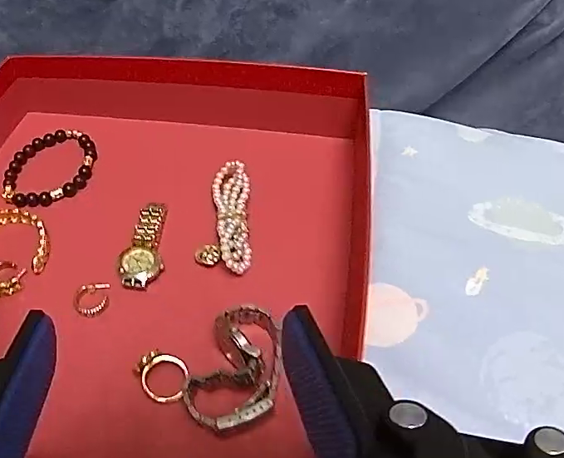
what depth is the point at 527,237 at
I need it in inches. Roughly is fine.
Depth: 11in.
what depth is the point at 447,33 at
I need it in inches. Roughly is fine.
Depth: 26in.
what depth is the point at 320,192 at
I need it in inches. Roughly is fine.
Depth: 11in.
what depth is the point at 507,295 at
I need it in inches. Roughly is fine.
Depth: 10in.
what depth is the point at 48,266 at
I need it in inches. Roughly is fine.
Depth: 10in.
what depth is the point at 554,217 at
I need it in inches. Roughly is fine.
Depth: 11in.
